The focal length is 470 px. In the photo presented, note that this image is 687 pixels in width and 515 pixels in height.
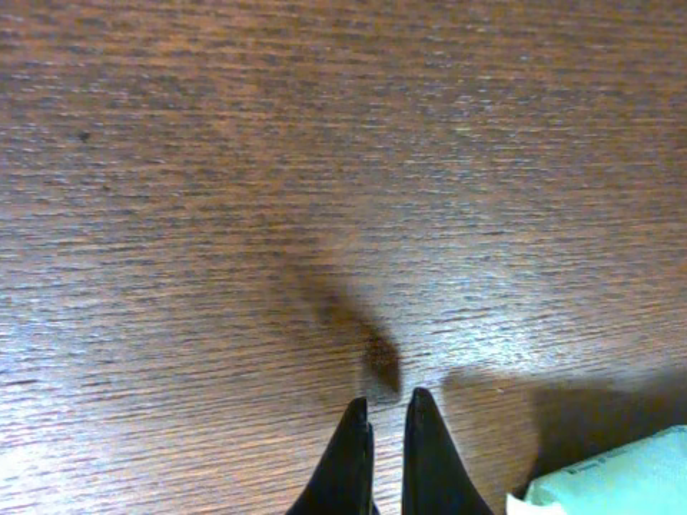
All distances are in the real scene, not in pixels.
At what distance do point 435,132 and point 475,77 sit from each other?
1.1 centimetres

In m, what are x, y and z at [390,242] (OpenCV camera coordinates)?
(0.009, -0.003, 0.088)

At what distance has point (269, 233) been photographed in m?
0.083

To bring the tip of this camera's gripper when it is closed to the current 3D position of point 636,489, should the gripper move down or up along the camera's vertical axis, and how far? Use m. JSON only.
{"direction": "down", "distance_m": 0.023}

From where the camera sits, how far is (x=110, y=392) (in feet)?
0.295

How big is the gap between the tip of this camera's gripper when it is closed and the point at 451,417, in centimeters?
2.4

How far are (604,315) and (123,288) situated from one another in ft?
0.335

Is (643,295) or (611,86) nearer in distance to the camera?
(611,86)

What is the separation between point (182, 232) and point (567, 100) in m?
0.073

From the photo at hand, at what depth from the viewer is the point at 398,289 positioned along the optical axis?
92 mm

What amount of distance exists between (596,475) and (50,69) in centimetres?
14.3

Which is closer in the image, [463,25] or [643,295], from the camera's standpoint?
[463,25]

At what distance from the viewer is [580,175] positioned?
3.53 inches

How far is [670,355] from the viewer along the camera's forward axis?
0.114 metres

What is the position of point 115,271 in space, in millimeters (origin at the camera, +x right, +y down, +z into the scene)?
(-38, 2, 81)

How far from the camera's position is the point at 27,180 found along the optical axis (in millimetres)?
74

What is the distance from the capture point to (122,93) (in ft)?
0.234

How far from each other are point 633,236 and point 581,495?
6.6cm

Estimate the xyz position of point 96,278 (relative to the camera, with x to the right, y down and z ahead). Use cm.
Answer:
(-4.1, 0.4, 8.1)

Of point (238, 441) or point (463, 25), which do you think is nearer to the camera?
point (463, 25)

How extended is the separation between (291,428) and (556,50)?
0.091 metres

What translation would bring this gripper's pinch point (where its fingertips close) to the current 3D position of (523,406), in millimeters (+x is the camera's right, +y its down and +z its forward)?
(38, 3, 16)

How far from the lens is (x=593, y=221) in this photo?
0.094m

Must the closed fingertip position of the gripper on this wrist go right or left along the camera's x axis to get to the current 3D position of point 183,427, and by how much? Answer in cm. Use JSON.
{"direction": "left", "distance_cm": 3.8}

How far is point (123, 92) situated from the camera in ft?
0.234
